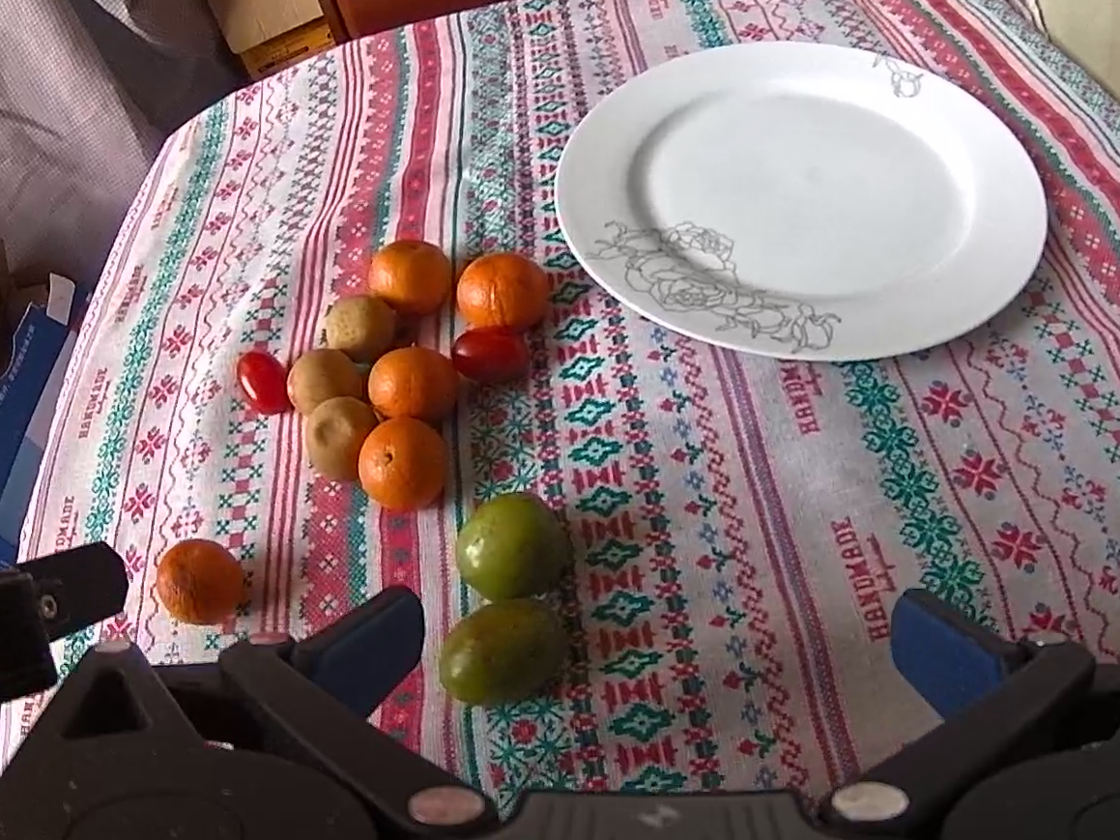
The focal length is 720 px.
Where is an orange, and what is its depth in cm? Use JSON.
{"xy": [502, 291], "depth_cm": 24.7}
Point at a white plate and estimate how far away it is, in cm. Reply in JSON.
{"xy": [788, 200], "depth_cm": 28.3}
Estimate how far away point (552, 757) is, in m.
0.179
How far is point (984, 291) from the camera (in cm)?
23.8
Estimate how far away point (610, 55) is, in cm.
35.7
